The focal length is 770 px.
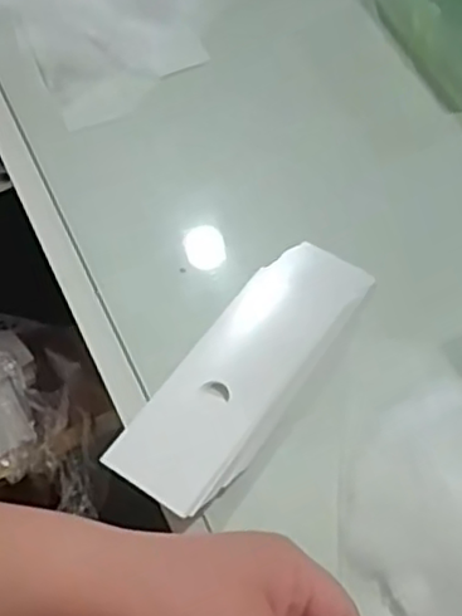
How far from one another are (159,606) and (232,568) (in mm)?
33

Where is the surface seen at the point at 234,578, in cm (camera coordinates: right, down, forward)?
(0.2, 11.2, 31.4)

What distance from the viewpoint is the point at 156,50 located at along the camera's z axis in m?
0.572

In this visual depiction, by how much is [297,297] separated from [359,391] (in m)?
0.066

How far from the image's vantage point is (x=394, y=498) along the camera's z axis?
1.295 ft

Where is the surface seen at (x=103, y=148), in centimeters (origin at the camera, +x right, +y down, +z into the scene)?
(-8.6, -10.8, 54.4)

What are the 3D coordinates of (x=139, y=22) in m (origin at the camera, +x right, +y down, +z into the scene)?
(-0.066, -0.208, 0.582)

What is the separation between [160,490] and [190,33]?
0.357 m

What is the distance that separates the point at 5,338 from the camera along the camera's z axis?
0.724m

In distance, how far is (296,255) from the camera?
462mm

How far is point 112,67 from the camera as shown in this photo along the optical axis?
567 millimetres

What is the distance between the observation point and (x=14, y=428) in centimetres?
66.0

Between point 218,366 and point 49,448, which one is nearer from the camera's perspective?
point 218,366

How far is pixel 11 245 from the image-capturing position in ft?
2.412

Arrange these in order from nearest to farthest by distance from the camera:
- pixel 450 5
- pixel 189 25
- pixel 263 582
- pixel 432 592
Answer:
pixel 263 582
pixel 432 592
pixel 450 5
pixel 189 25

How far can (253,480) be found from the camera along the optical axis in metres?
0.406

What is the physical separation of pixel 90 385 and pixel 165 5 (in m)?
0.315

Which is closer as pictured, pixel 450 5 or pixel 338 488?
pixel 338 488

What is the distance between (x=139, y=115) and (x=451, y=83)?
218 mm

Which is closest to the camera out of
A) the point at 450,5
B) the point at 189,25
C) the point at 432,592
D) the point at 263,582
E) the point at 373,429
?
the point at 263,582

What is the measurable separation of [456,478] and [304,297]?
0.132 metres

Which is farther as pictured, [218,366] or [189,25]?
[189,25]

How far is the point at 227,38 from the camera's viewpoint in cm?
59.8
